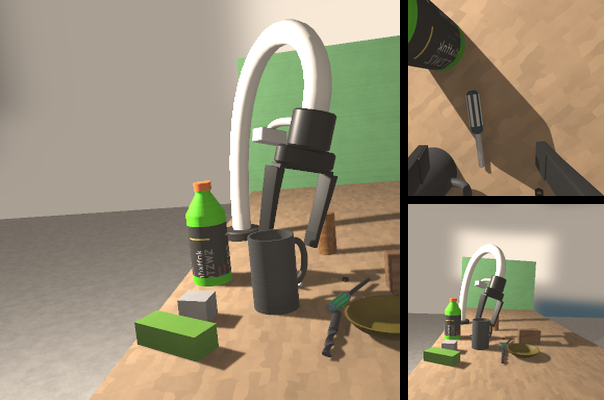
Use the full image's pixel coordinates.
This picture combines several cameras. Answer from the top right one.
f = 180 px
Operator: Which direction along the image's vertical axis must the gripper shift to point at the screwdriver at (476, 121)?
Robot: up
Operator: Relative to where the hand is now, is the nut at (537, 195) left or right?
Robot: right
Operator: To aim the TCP right at the nut at (537, 195), is that up or down in the image?
Robot: down
Operator: How much farther forward along the gripper's axis is the screwdriver at (476, 121) than the fingertips?
Robot: 2 inches
